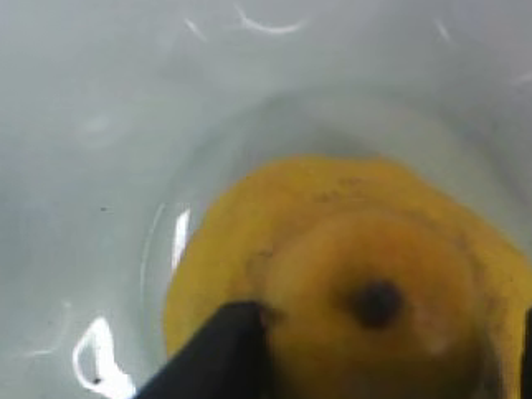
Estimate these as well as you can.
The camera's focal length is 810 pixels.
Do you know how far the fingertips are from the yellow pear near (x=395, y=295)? ~0.9 inches
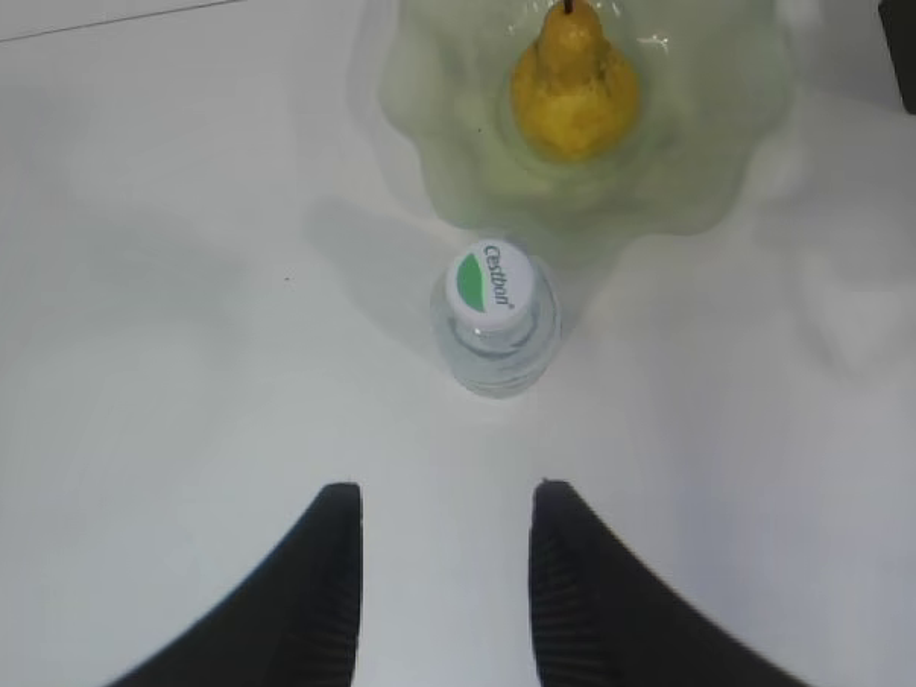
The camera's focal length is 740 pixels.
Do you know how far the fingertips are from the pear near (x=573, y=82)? ~12.8 inches
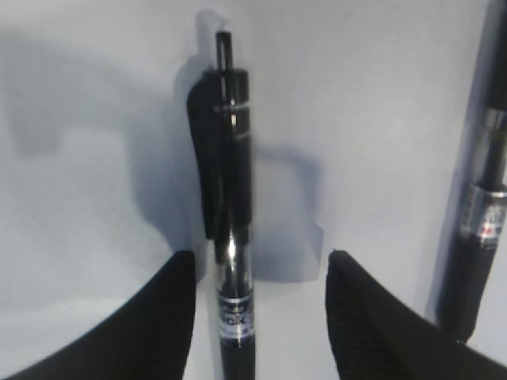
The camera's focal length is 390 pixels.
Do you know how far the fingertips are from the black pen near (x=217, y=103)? ~2.2 inches
